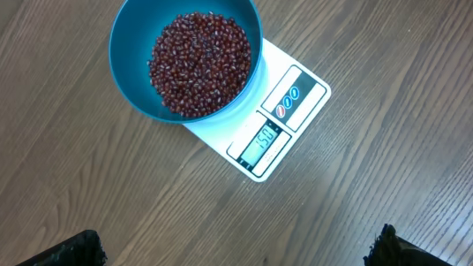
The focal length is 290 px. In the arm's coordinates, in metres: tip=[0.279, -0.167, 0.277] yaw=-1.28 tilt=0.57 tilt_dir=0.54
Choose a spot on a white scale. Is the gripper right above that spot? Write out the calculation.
White scale: pixel (252, 133)
Spot straight below the gripper: (275, 191)
Gap right in the picture ~ -0.029 m
Gap up in the picture ~ 0.074 m
Picture right, in the arm's axes = (cos(yaw), sin(yaw)) = (cos(-1.28), sin(-1.28)) = (0.287, -0.958)
Picture up, in the arm's axes = (-sin(yaw), cos(yaw)) = (0.958, 0.287)
Move = gap right * picture right + gap up * picture up = -0.029 * (0.287, -0.958) + 0.074 * (0.958, 0.287) = (0.063, 0.049) m
New position = tip + move = (0.279, -0.167) + (0.063, 0.049) = (0.342, -0.118) m
Distance to move = sqrt(0.063**2 + 0.049**2) = 0.080 m
Lined up (within 0.02 m)? 0.080 >= 0.02, so no
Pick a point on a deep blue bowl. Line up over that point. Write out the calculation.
Deep blue bowl: pixel (156, 3)
Spot straight below the gripper: (275, 191)
Gap right in the picture ~ -0.136 m
Gap up in the picture ~ 0.220 m
Picture right, in the arm's axes = (cos(yaw), sin(yaw)) = (cos(-1.28), sin(-1.28)) = (0.287, -0.958)
Picture up, in the arm's axes = (-sin(yaw), cos(yaw)) = (0.958, 0.287)
Move = gap right * picture right + gap up * picture up = -0.136 * (0.287, -0.958) + 0.220 * (0.958, 0.287) = (0.172, 0.193) m
New position = tip + move = (0.279, -0.167) + (0.172, 0.193) = (0.451, 0.026) m
Distance to move = sqrt(0.172**2 + 0.193**2) = 0.259 m
Lined up before moving (within 0.02 m)? 0.259 >= 0.02, so no
